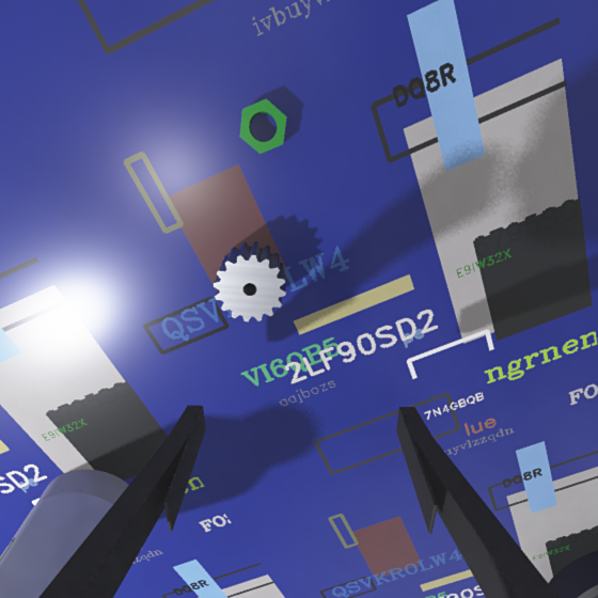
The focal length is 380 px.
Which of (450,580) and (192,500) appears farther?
(450,580)

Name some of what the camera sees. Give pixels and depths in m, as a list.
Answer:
- nut [247, 125]: 0.138 m
- gear [254, 273]: 0.147 m

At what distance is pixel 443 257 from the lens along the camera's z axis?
170 mm

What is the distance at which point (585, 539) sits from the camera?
253 millimetres

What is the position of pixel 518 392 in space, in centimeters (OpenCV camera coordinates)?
(11.7, 5.0, 20.2)

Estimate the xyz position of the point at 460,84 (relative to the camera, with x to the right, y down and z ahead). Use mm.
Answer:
(61, -81, 144)

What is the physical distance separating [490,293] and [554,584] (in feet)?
0.778

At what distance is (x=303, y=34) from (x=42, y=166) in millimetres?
111

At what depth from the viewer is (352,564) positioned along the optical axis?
0.250 metres

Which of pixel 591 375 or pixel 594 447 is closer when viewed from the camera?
pixel 591 375

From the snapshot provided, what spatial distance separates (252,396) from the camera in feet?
0.638

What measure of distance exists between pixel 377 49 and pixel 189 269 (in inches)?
4.45

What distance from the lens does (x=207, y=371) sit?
18.7 cm

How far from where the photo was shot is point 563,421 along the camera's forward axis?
21.2cm

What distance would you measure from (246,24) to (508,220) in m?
0.131

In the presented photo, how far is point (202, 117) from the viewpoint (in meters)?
0.144

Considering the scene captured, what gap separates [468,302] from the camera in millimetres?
180

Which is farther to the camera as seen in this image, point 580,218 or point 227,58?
point 580,218
